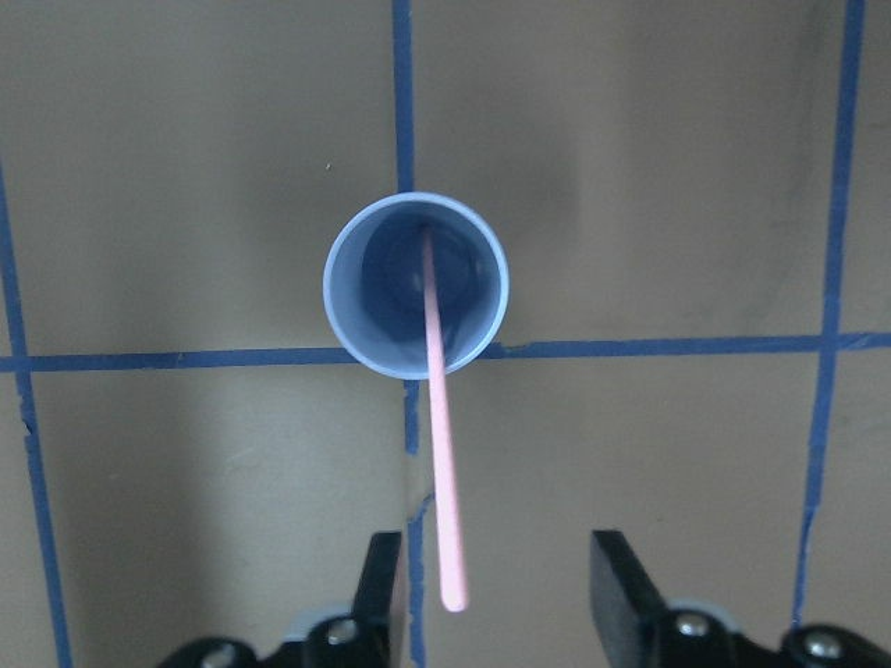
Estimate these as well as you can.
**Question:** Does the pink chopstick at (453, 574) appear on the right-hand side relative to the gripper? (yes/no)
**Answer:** No.

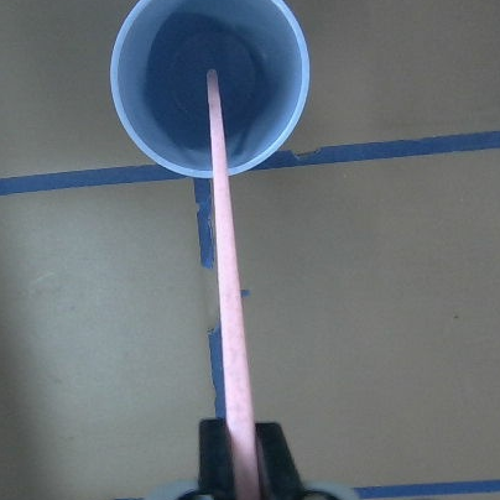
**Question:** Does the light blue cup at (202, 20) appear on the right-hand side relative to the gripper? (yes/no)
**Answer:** No.

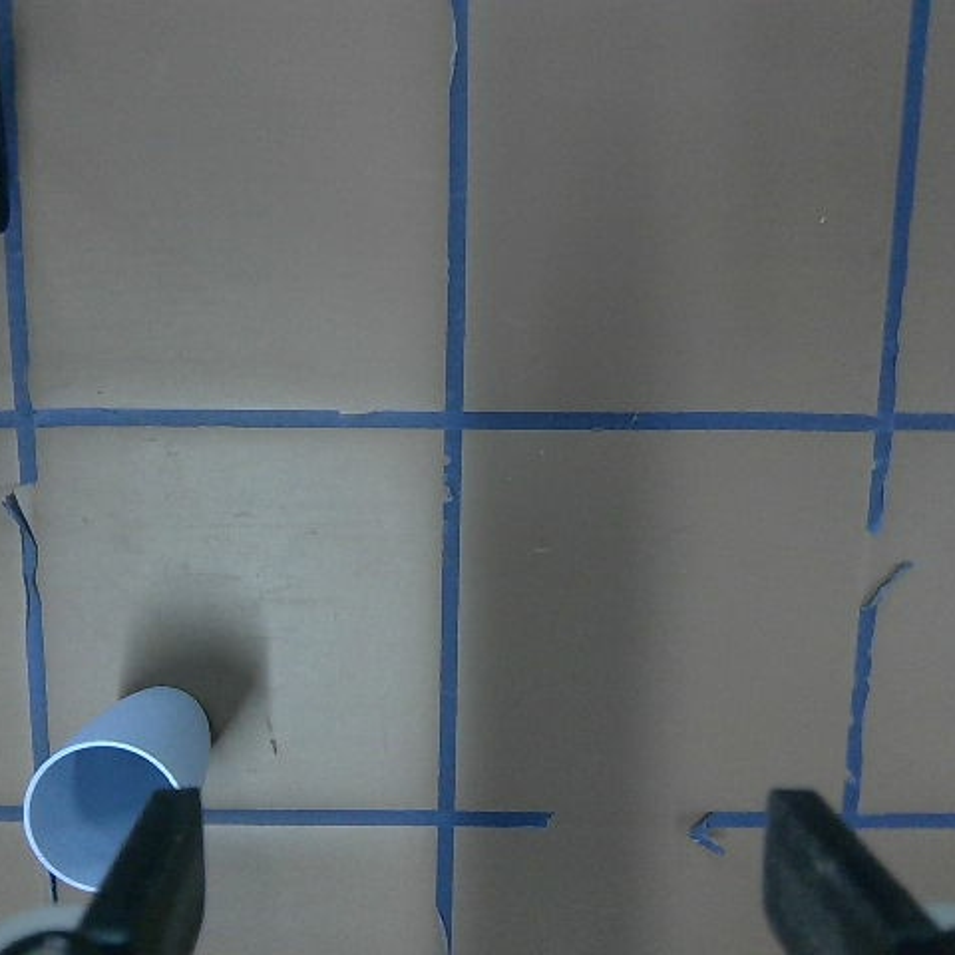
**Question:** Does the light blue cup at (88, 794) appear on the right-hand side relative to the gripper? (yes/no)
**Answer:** No.

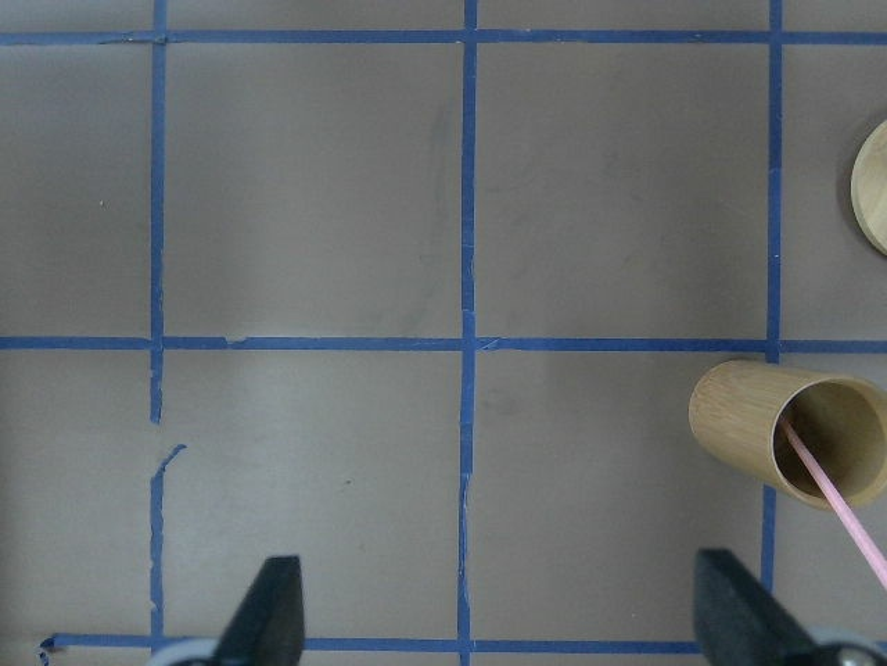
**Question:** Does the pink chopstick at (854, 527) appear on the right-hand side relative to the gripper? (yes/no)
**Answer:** Yes.

